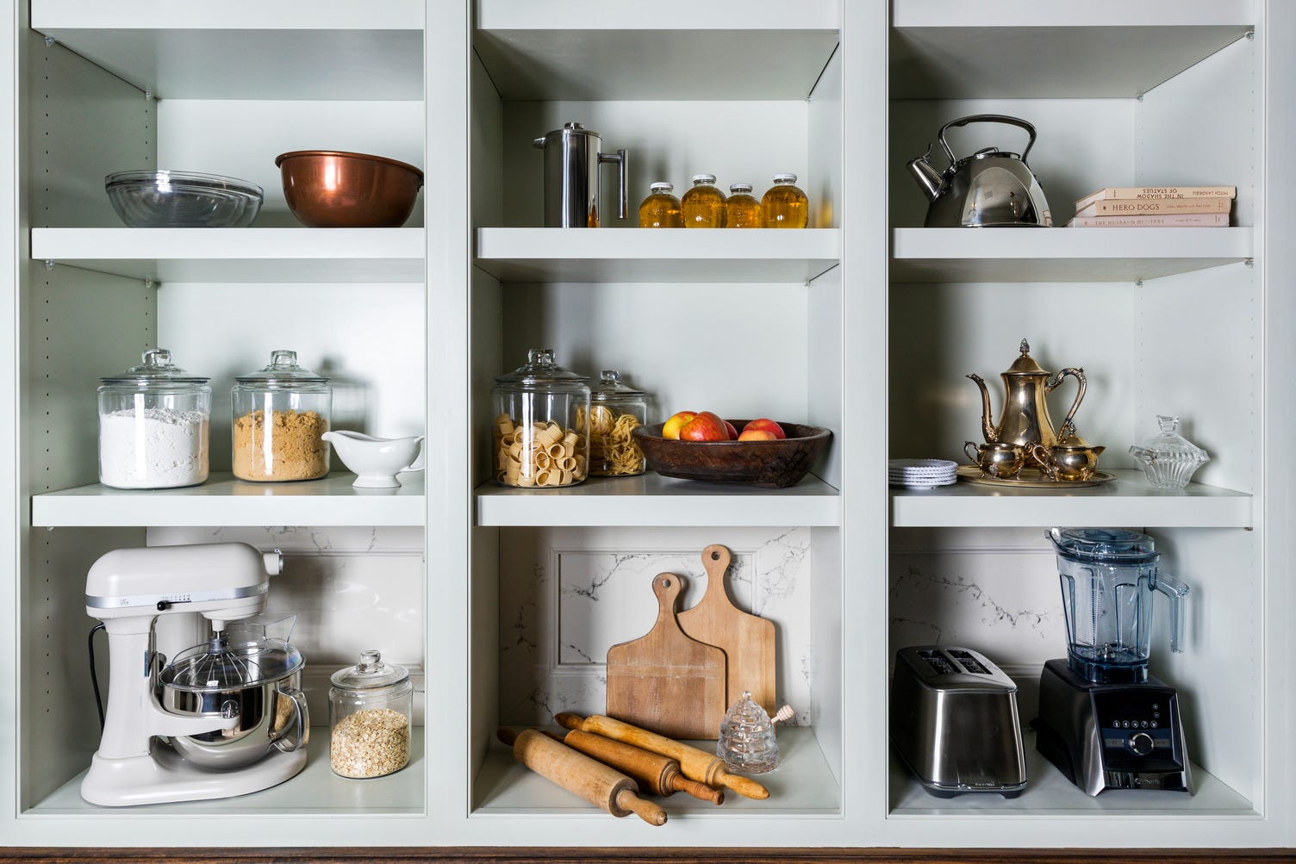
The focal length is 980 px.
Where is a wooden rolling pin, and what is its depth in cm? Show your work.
Position in the image: (670, 749)
Endpoints: (556, 715), (769, 793)
Span in the image = sqrt((769 - 556)**2 + (793 - 715)**2) = 227 px
True span ~ 36.7 cm
Depth = focal length * true span / span in the image = 980 * 36.7 / 227 = 158.4 cm
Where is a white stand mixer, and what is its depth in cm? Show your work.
Position in the image: (138, 670)
Endpoints: (158, 802), (179, 545)
Span in the image = sqrt((179 - 158)**2 + (802 - 545)**2) = 258 px
True span ~ 39.7 cm
Depth = focal length * true span / span in the image = 980 * 39.7 / 258 = 150.8 cm
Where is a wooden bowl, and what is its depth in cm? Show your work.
Position in the image: (738, 456)
Endpoints: (644, 454), (820, 454)
Span in the image = 820 - 644 = 176 px
True span ~ 27.8 cm
Depth = focal length * true span / span in the image = 980 * 27.8 / 176 = 154.8 cm
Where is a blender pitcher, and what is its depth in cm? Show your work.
Position in the image: (1112, 601)
Endpoints: (1099, 529), (1125, 683)
Span in the image = sqrt((1125 - 1099)**2 + (683 - 529)**2) = 156 px
True span ~ 25.7 cm
Depth = focal length * true span / span in the image = 980 * 25.7 / 156 = 161.4 cm
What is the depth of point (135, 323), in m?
1.736
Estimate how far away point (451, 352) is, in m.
1.452
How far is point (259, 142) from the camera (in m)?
1.800
